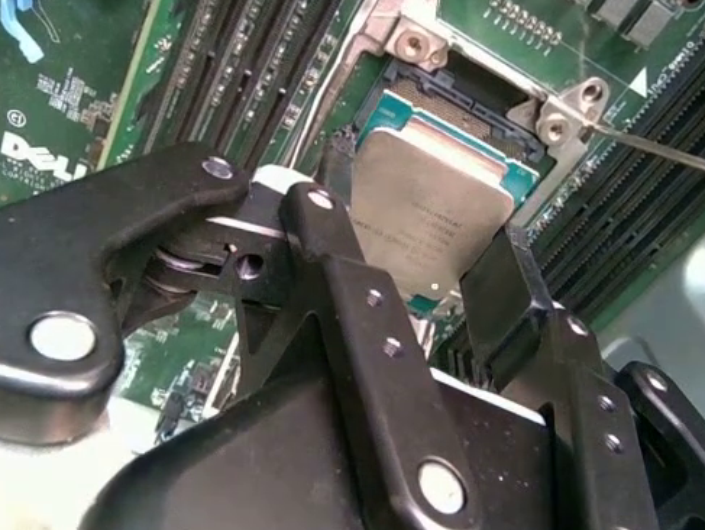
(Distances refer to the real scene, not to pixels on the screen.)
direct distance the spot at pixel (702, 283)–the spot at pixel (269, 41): 5.9 inches
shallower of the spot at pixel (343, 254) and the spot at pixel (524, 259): the spot at pixel (343, 254)
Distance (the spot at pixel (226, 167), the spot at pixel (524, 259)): 2.9 inches
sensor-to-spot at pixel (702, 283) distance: 7.0 inches
